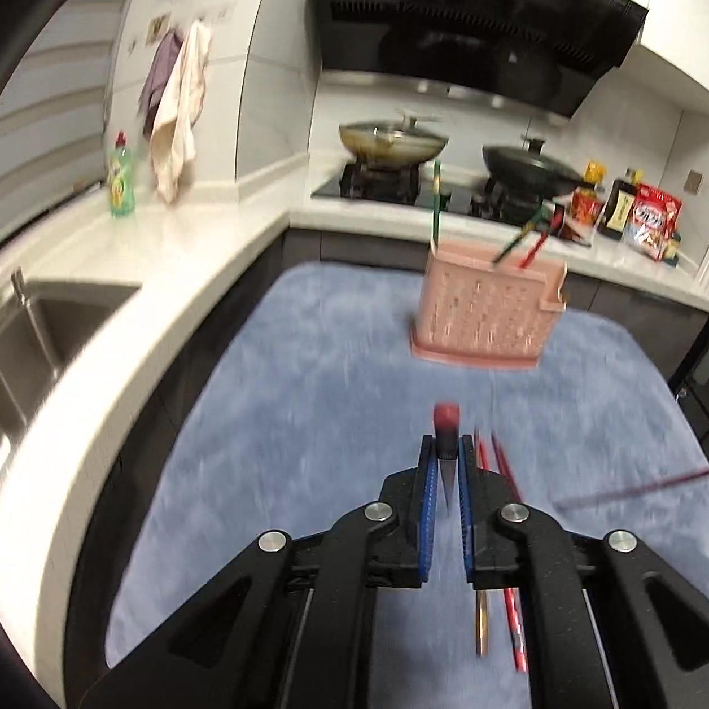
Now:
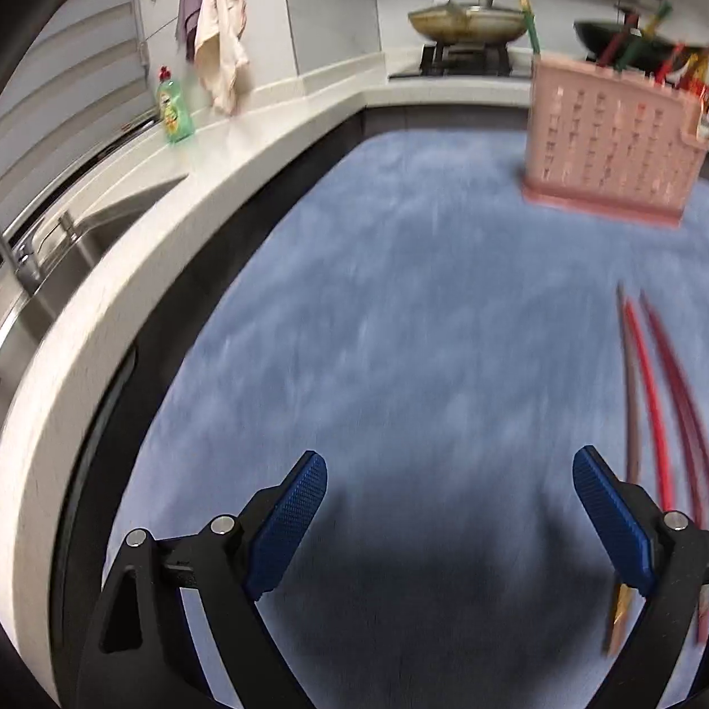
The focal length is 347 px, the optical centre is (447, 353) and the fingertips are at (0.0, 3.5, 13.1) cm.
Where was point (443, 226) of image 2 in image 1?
[352, 379]
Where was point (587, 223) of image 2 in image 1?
[460, 375]
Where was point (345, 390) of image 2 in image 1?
[298, 506]
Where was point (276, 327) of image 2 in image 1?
[241, 457]
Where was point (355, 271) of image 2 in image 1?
[292, 417]
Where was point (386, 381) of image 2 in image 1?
[324, 502]
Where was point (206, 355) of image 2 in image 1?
[185, 472]
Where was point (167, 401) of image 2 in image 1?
[156, 505]
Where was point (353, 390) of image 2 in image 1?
[303, 507]
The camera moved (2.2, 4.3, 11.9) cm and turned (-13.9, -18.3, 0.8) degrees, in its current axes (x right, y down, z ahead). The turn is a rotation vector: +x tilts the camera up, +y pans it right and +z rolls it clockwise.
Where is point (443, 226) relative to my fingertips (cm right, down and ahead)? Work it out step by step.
Same point in image 1: (352, 379)
Lens distortion: too large to triangulate
Estimated depth ≈ 28.0 cm
Right of the camera ≈ -0.3 cm
Down from the camera ≈ -10.8 cm
From the fingertips = (right, down, depth) - fingertips = (-0.3, -10.8, 28.0) - (0.0, 3.5, 13.1) = (-0.3, -14.3, 14.9) cm
Is that point where the fingertips would close? no
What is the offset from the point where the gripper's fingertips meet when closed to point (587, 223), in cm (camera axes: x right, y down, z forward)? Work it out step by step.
Same point in image 1: (460, 375)
Lens distortion: too large to triangulate
Estimated depth ≈ 28.9 cm
Right of the camera ≈ 13.1 cm
Down from the camera ≈ -12.1 cm
From the fingertips = (right, down, depth) - fingertips = (13.1, -12.1, 28.9) - (0.0, 3.5, 13.1) = (13.1, -15.6, 15.8) cm
Is that point where the fingertips would close? no
